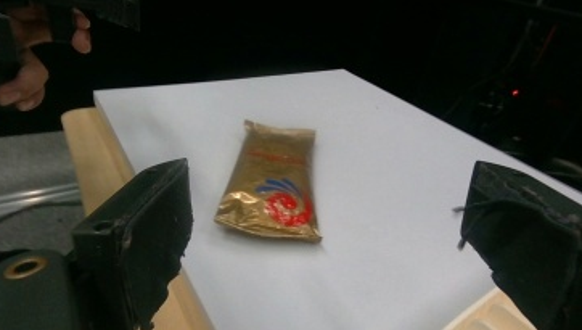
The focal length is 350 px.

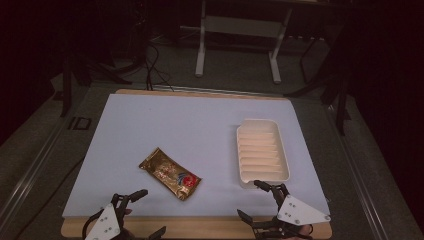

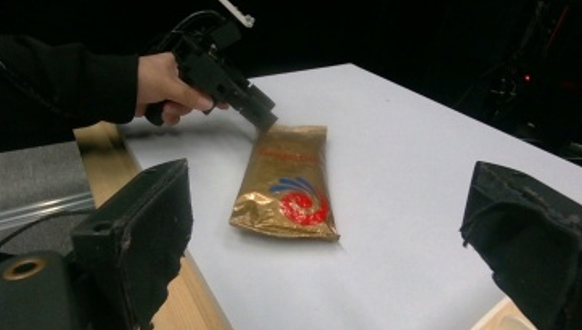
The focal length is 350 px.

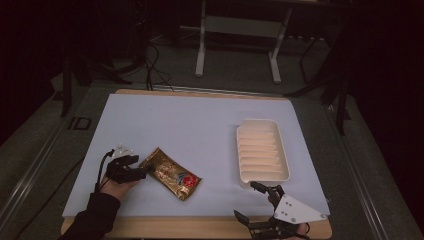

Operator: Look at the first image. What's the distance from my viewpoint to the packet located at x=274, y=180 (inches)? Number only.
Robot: 13.7
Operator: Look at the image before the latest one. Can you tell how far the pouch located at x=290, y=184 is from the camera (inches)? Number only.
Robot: 13.3
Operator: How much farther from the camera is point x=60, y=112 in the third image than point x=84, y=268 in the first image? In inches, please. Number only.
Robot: 11.6
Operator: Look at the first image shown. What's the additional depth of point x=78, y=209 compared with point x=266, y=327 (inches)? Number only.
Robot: 36.5
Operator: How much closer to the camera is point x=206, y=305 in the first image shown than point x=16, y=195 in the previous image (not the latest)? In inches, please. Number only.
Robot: 39.3
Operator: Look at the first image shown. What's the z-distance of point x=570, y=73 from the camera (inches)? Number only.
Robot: 67.7
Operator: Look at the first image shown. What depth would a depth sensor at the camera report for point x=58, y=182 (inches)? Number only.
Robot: 50.1
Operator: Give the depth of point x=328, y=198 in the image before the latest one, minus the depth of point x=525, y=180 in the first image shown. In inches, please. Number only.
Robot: 10.6
